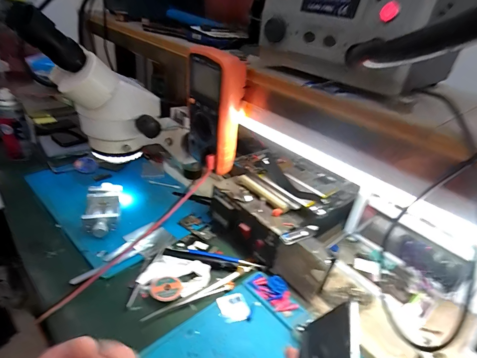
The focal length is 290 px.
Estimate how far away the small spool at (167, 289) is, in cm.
42.6
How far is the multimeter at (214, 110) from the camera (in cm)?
44.6
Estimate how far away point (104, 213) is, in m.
0.528
